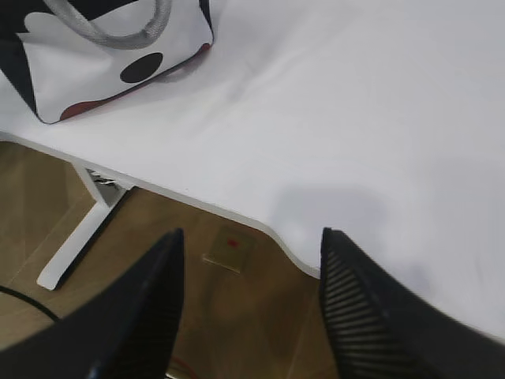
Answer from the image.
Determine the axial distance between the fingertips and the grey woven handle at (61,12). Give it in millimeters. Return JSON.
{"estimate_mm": 259}
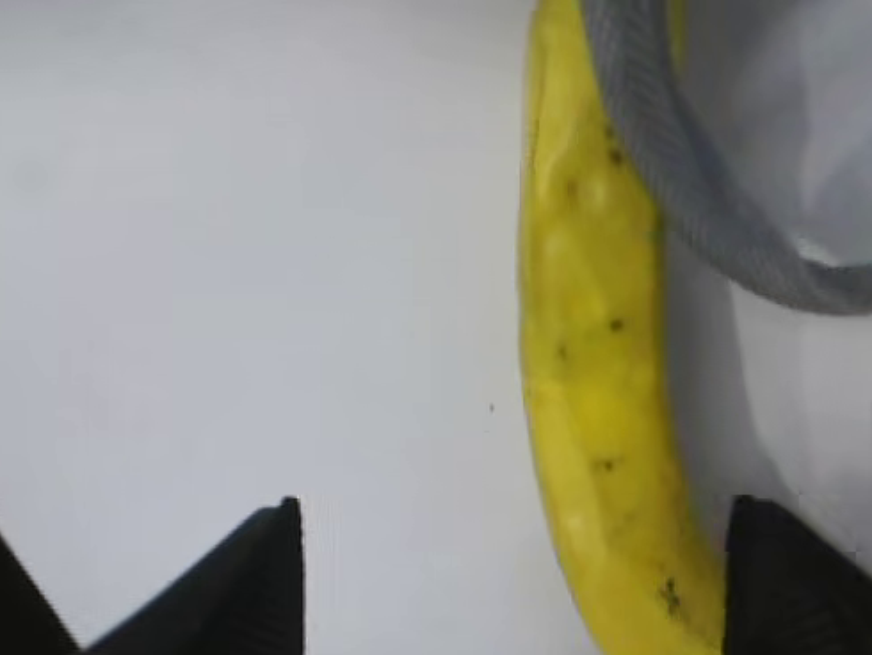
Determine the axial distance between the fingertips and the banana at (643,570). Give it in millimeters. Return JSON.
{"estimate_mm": 44}
